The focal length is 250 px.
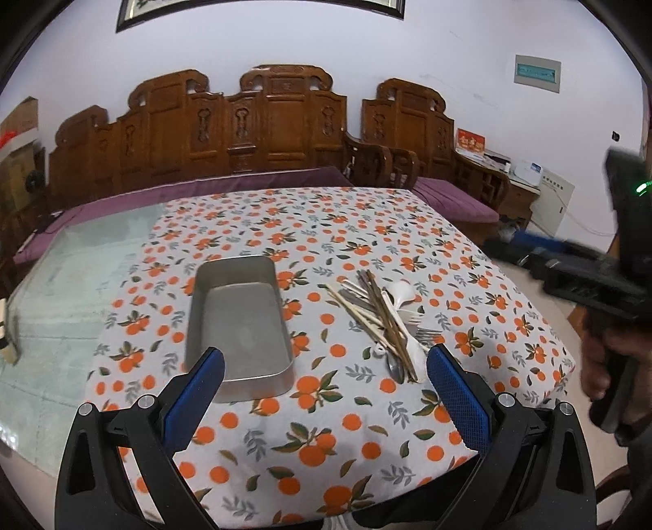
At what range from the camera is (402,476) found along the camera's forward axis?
0.636 ft

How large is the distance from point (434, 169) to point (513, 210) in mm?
629

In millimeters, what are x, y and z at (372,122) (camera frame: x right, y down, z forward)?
(282, -939, 1288)

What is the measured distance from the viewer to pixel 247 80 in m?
1.011

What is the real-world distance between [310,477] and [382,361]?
0.577 feet

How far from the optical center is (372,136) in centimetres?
133.0

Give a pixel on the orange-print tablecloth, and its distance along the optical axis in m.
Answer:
(326, 428), 0.239 m

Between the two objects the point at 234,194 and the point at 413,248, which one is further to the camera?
the point at 234,194

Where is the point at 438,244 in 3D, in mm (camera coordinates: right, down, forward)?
(281, -83, 575)

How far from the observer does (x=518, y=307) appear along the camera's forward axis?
41.2 cm

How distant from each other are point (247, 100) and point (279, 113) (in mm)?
200

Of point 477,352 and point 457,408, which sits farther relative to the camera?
point 477,352

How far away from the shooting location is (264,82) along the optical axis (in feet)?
3.416

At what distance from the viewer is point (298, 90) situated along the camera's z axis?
3.651ft

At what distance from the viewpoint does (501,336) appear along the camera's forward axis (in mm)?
353

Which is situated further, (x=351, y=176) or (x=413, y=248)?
(x=351, y=176)

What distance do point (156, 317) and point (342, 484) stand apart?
0.349 metres

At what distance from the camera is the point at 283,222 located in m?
0.582
